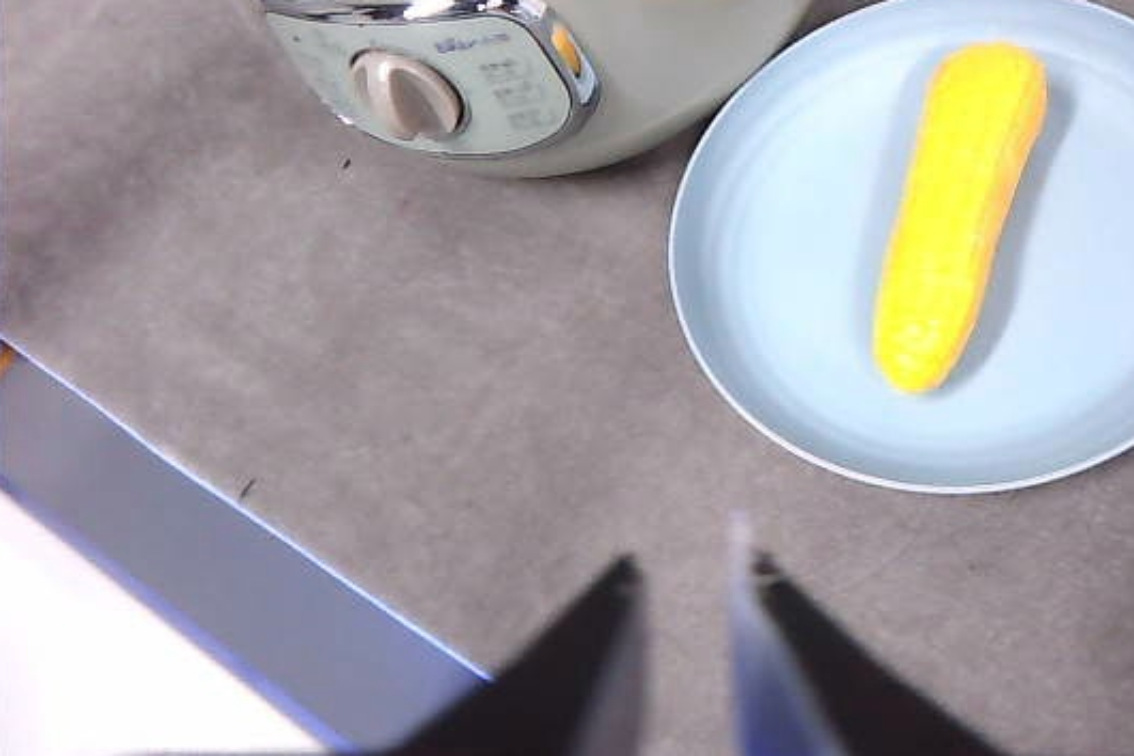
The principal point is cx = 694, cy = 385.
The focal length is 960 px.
Query: Tell me the coordinates of the knob in the camera's frame of reference, where the axes are x right, y up, z backward, in millimetres.
Result: (-100, 101, -340)
Query: Please state where the yellow corn is relative to the camera as three numbers (x, y, z) in millimetres, using axes x right, y up, z backward.
Result: (101, 102, -333)
